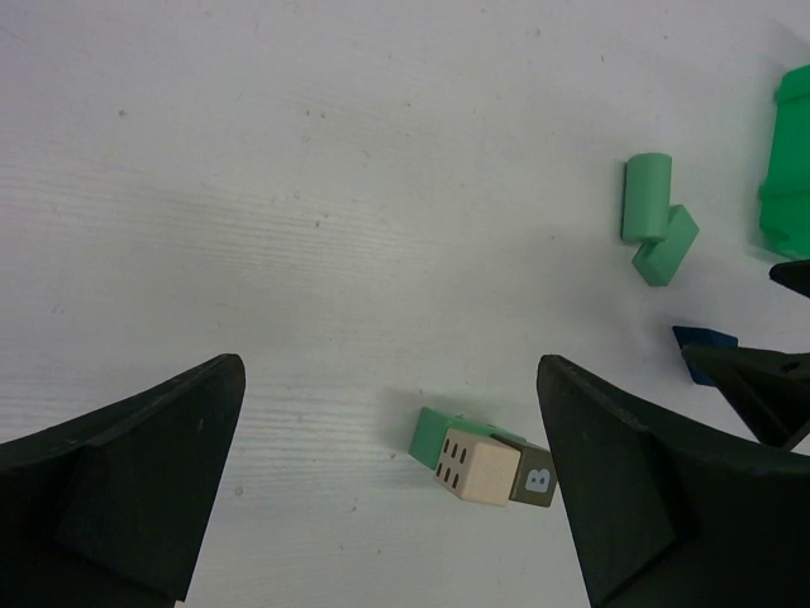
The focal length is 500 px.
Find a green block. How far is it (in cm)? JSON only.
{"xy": [656, 260], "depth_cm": 35.7}
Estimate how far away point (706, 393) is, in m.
0.409
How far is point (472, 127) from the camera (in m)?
0.299
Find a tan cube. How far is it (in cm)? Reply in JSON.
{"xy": [476, 468], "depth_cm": 23.7}
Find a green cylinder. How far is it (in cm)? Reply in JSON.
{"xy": [648, 171], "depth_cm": 34.4}
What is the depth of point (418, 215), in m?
0.284
